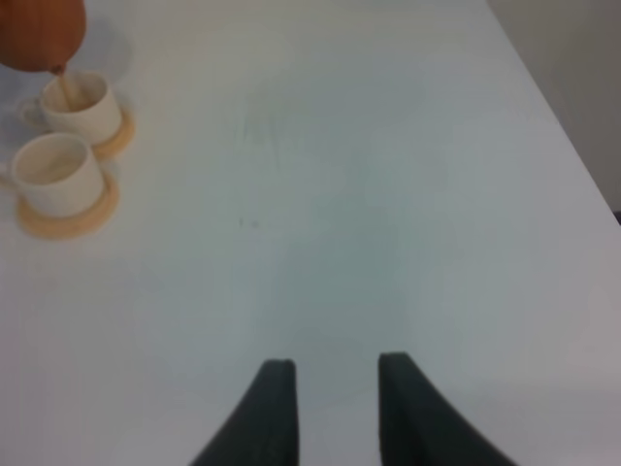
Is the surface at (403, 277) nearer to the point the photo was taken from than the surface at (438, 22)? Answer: Yes.
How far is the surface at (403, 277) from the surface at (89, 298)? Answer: 22.2 cm.
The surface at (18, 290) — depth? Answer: 41.5 cm.
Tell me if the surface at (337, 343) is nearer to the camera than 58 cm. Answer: Yes.
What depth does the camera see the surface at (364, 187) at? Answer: 48.5 cm.
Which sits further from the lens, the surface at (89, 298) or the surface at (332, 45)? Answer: The surface at (332, 45).
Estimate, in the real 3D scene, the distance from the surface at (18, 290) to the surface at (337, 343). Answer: 22.4 cm.
